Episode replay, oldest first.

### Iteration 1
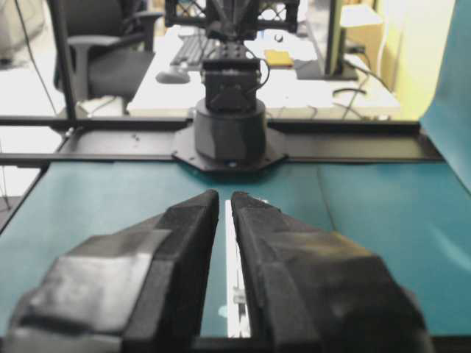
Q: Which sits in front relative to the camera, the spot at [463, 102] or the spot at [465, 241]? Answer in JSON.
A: {"answer": "spot at [465, 241]"}
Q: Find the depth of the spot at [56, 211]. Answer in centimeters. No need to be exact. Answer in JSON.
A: {"answer_cm": 69}
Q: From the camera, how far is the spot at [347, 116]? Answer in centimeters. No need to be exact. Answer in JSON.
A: {"answer_cm": 113}
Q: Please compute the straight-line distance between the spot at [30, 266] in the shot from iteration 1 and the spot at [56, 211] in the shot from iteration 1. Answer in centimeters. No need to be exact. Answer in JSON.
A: {"answer_cm": 12}

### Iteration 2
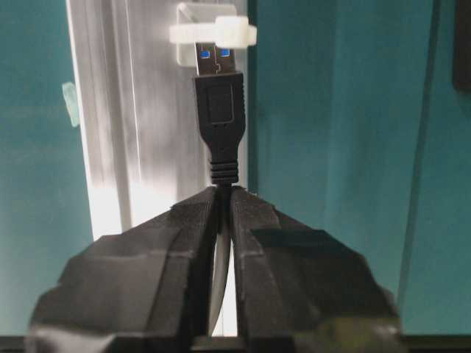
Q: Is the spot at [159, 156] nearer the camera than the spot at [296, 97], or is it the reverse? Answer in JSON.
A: {"answer": "spot at [159, 156]"}
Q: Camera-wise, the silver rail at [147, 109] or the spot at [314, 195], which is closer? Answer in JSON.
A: {"answer": "silver rail at [147, 109]"}
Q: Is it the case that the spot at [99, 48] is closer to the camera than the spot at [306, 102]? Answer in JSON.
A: {"answer": true}
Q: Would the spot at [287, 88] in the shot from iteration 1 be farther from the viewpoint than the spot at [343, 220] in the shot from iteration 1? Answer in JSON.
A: {"answer": true}
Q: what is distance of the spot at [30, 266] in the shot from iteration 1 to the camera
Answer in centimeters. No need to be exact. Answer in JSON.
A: {"answer_cm": 58}
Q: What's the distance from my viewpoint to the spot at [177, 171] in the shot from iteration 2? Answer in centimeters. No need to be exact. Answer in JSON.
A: {"answer_cm": 18}
